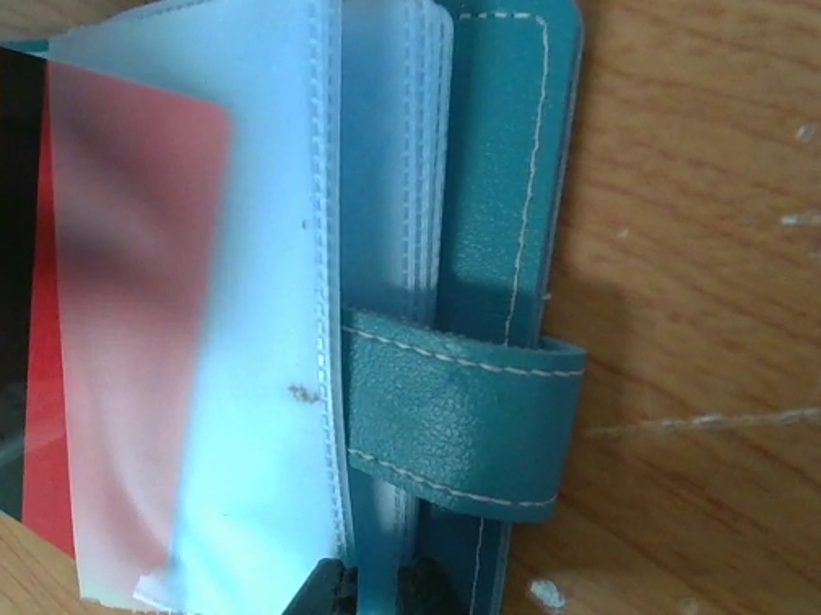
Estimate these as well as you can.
The in-plane displacement between the gripper axis and the strap seen at (456, 410) amounts to 0.9 cm right and 3.2 cm up.
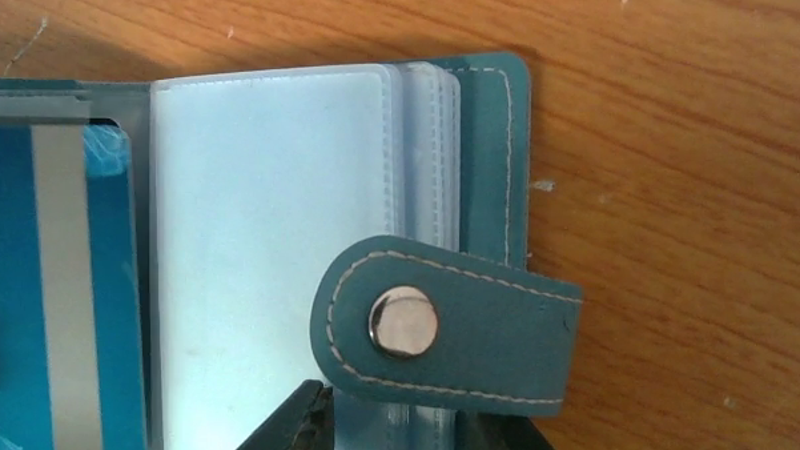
The in-plane displacement between the gripper axis and the blue card seen at (52, 336) amounts to 6.7 cm left and 1.0 cm up.
